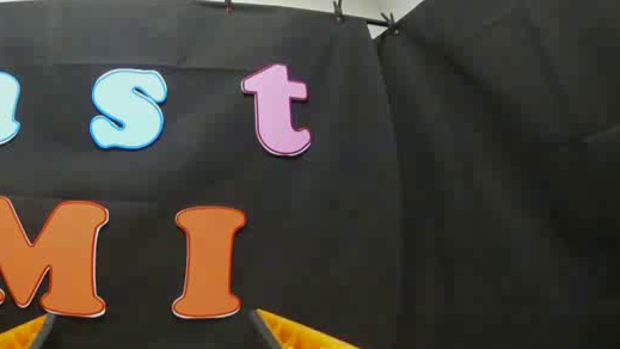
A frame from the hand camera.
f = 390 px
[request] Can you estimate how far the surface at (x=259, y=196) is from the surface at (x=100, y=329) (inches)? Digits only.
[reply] 19.4
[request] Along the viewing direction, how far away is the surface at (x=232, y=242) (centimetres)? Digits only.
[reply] 86.0
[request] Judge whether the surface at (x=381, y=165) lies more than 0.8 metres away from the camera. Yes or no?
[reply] yes
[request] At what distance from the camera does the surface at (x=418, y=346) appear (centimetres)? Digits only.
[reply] 98.4
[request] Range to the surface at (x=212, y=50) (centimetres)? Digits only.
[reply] 98.1
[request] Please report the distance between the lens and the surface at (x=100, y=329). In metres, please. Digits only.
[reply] 0.681
